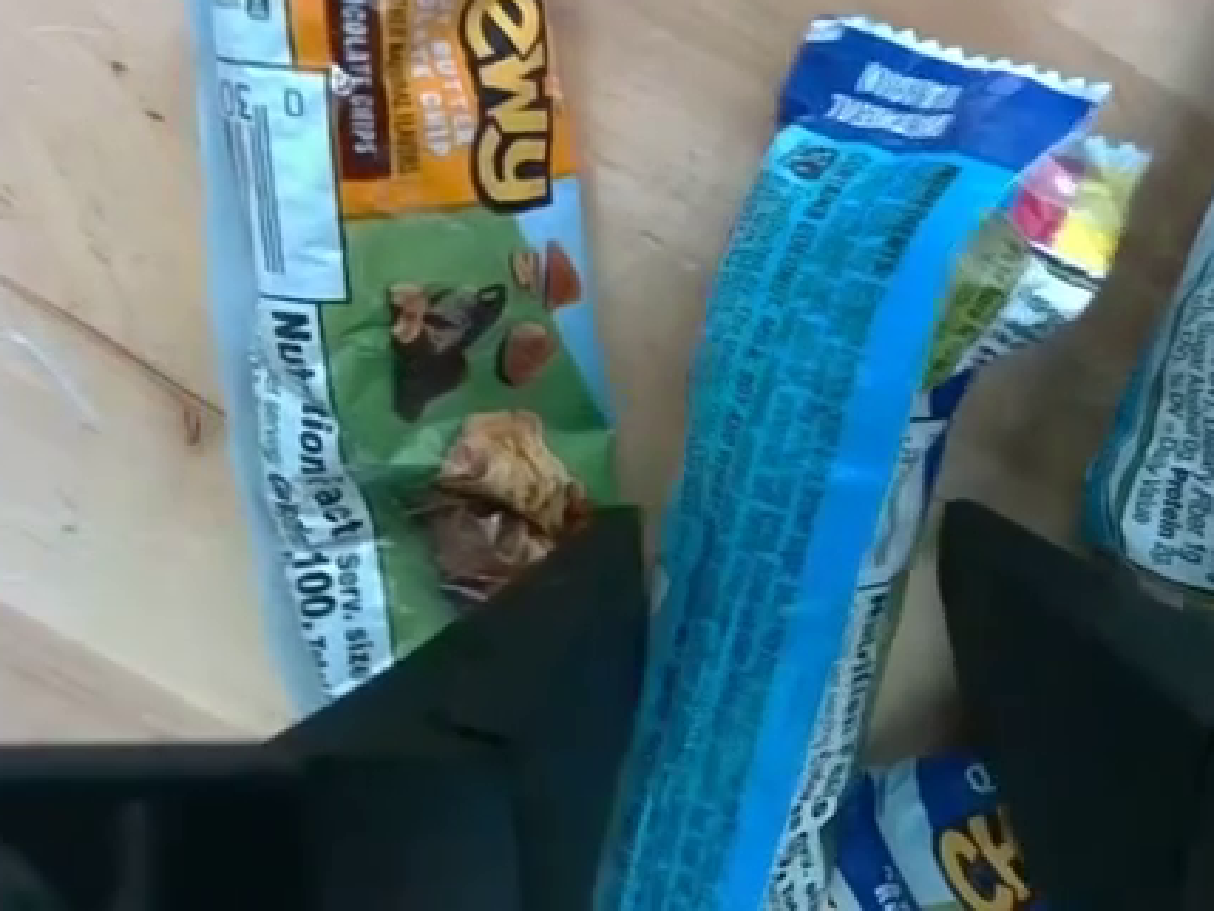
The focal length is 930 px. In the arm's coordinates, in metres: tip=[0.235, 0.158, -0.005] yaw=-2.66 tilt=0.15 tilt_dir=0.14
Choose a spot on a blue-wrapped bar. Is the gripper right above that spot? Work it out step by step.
Blue-wrapped bar: at (798, 429)
Going straight down, the gripper lands at: (814, 555)
Error right in the image ≈ -0.001 m
Error up in the image ≈ 0.023 m
Image right, in the arm's axes = (cos(yaw), sin(yaw)) = (cos(-2.66), sin(-2.66)) = (-0.886, -0.463)
Image up, in the arm's axes = (-sin(yaw), cos(yaw)) = (0.463, -0.886)
Move = error right × image right + error up × image up = -0.001 × (-0.886, -0.463) + 0.023 × (0.463, -0.886) = (0.012, -0.020) m
Target = tip + move = (0.235, 0.158) + (0.012, -0.020) = (0.247, 0.138) m
Length of the move = √(0.012² + (-0.020)²) = 0.023 m
Lined up (within 0.02 m)? 0.023 ≥ 0.02, so no
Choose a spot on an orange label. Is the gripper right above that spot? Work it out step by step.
Orange label: at (404, 75)
Going straight down, the gripper lands at: (814, 555)
Error right in the image ≈ -0.043 m
Error up in the image ≈ 0.053 m
Image right, in the arm's axes = (cos(yaw), sin(yaw)) = (cos(-2.66), sin(-2.66)) = (-0.886, -0.463)
Image up, in the arm's axes = (-sin(yaw), cos(yaw)) = (0.463, -0.886)
Move = error right × image right + error up × image up = -0.043 × (-0.886, -0.463) + 0.053 × (0.463, -0.886) = (0.063, -0.027) m
Target = tip + move = (0.235, 0.158) + (0.063, -0.027) = (0.298, 0.131) m
Length of the move = √(0.063² + (-0.027)²) = 0.069 m
Lined up (within 0.02 m)? 0.069 ≥ 0.02, so no
